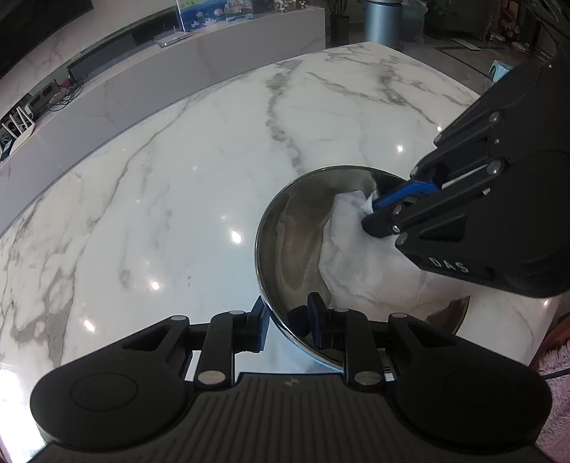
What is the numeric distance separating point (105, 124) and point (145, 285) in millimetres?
1286

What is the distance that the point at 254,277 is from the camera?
0.723 ft

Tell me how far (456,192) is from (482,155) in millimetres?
46

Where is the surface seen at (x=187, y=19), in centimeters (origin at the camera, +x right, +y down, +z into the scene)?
(-56.2, -119.3, 100.7)

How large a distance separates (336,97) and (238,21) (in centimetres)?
119.0

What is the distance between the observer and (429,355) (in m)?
0.064

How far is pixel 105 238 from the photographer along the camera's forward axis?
0.254 m

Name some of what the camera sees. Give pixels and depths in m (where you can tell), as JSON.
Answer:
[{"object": "white marble table", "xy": [159, 199], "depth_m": 0.276}, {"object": "crumpled white paper towel", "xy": [360, 260], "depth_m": 0.167}, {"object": "shiny steel bowl", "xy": [295, 249], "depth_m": 0.170}, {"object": "pink fuzzy fabric", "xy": [556, 391]}]

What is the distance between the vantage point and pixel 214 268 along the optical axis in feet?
0.746

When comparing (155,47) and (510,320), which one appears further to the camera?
(155,47)

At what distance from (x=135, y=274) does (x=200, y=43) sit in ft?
4.252

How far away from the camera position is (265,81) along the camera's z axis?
39.8 cm

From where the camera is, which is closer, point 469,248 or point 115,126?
point 469,248

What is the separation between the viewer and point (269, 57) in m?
1.272

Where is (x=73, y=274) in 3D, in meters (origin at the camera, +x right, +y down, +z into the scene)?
(-0.254, 0.044, 0.233)

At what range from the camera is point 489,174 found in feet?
0.249

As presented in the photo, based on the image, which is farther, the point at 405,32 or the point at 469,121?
the point at 405,32

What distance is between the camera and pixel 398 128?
31.1 cm
